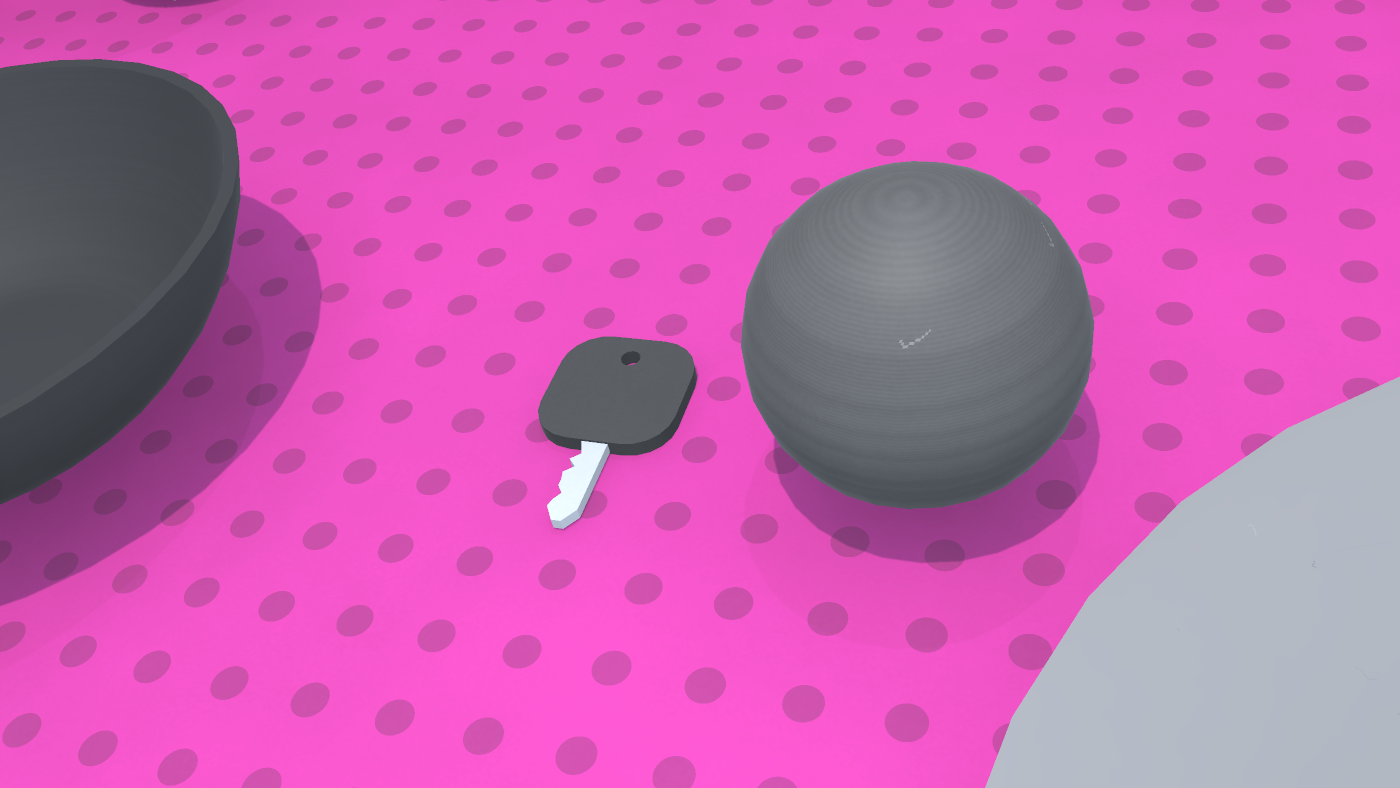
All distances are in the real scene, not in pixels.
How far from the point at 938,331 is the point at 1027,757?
0.060 metres

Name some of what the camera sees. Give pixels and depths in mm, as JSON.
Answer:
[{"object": "key", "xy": [612, 409], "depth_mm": 255}]

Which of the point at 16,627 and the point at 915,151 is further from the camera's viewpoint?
the point at 915,151

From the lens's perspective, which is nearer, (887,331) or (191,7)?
(887,331)

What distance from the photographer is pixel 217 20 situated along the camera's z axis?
0.405 m

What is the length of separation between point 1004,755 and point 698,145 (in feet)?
0.606

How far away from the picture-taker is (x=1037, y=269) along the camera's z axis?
0.647 ft

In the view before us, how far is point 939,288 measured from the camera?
0.192 metres

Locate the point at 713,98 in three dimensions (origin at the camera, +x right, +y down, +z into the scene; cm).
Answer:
(0.3, -7.3, 33.2)

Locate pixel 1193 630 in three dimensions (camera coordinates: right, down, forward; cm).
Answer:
(6.8, 3.3, 18.5)

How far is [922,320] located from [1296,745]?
7.6 centimetres

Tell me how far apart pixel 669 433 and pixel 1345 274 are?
132mm

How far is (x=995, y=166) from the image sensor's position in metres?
0.295

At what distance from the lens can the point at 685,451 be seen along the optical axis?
249 mm

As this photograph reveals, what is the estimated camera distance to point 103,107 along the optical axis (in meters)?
0.308

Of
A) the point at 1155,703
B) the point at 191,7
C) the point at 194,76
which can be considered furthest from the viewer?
the point at 191,7

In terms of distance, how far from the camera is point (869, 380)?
0.639ft

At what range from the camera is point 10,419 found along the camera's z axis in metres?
0.223
